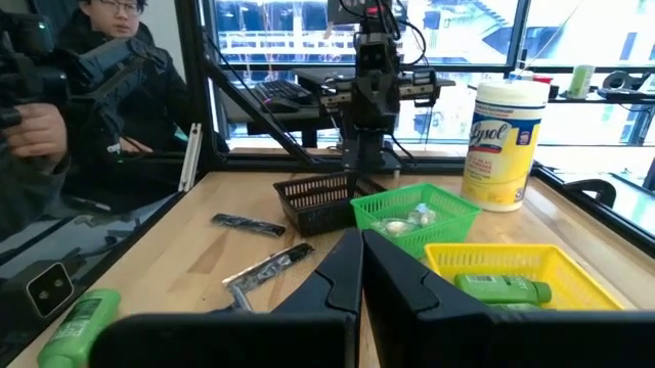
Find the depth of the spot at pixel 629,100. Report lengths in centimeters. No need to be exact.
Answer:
I'd say 216 cm.
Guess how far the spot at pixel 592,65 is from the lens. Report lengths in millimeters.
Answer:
Maybe 2057 mm.
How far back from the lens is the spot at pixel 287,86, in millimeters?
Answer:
Roughly 1250 mm.
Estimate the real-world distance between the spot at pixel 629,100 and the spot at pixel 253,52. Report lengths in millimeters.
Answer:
roughly 3087 mm
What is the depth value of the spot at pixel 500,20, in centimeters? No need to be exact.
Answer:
About 329 cm from the camera.
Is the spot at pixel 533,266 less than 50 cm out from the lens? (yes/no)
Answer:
yes
